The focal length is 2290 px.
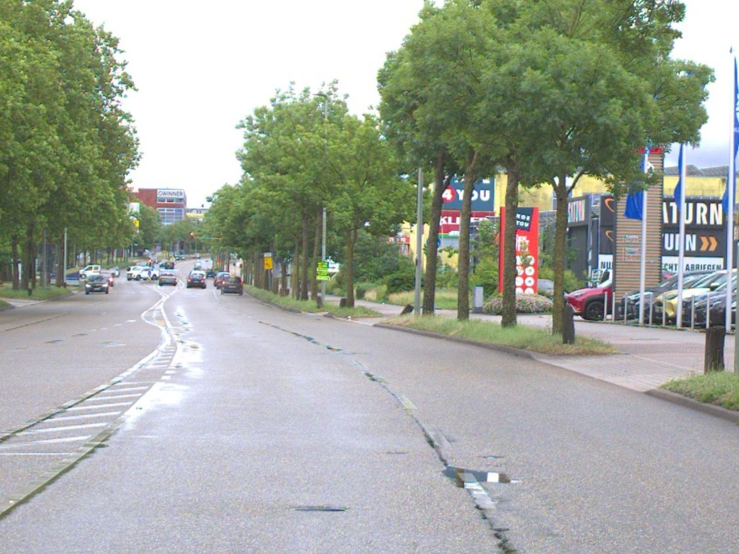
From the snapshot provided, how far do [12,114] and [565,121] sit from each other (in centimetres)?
3720

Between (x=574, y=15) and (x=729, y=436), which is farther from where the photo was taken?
(x=574, y=15)

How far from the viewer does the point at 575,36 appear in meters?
42.6

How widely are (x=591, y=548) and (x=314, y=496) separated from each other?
343cm

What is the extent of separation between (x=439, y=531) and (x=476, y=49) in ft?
97.3

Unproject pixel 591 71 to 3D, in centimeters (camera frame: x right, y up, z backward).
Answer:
(402, 370, -4148)

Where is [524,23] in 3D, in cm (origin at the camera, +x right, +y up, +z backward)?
(345, 563, -5107)

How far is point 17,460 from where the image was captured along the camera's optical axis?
19818mm

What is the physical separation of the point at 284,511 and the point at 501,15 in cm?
3050

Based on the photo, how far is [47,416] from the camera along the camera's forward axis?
25733mm

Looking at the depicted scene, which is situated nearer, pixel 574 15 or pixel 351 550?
pixel 351 550

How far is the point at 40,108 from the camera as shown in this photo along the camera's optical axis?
7537 cm

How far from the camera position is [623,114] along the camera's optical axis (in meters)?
41.5

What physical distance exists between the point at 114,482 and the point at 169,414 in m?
8.30

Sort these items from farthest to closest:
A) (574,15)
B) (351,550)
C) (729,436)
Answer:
1. (574,15)
2. (729,436)
3. (351,550)

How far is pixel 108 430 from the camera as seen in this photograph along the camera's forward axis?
23.6m

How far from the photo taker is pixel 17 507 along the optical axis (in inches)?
625

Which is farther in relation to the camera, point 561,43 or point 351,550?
point 561,43

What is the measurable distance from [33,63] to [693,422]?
5075 cm

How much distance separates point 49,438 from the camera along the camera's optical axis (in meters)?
22.3

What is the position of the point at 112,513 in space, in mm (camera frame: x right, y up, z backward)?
(-1732, -1584, -15418)

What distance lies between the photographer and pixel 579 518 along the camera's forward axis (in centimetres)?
1519

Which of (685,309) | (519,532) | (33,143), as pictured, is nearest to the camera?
(519,532)
